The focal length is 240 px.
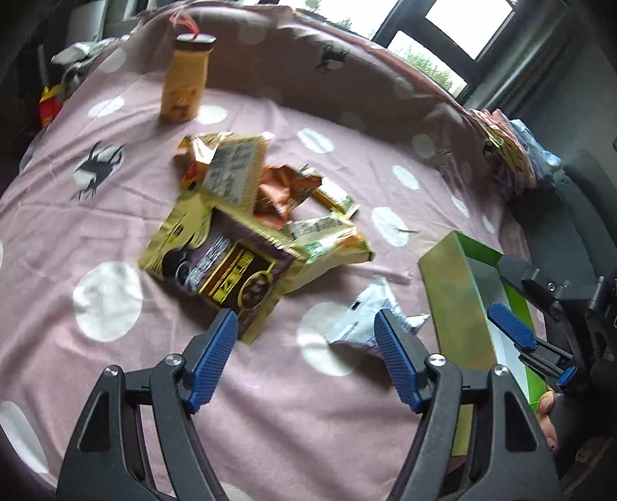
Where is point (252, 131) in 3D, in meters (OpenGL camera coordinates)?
(-0.087, 0.183, -0.320)

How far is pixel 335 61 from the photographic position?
40.7cm

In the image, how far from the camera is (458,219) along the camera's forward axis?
1.459ft

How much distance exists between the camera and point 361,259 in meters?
0.224

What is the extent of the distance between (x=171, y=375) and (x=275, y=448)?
0.118m

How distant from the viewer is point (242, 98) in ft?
1.247

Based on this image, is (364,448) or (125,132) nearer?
(364,448)

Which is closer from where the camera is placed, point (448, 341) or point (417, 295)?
point (448, 341)

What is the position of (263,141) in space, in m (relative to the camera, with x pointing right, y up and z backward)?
(-0.044, 0.107, -0.207)

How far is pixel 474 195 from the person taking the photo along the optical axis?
587 mm

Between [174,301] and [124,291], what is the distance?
4.6 cm

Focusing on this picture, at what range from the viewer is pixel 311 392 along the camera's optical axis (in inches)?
6.31

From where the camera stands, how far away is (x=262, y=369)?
159mm

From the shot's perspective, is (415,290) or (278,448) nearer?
(278,448)

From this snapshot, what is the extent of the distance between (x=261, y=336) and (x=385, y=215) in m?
0.246

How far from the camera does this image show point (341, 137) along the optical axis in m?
0.428

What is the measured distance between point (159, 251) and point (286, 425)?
168 millimetres
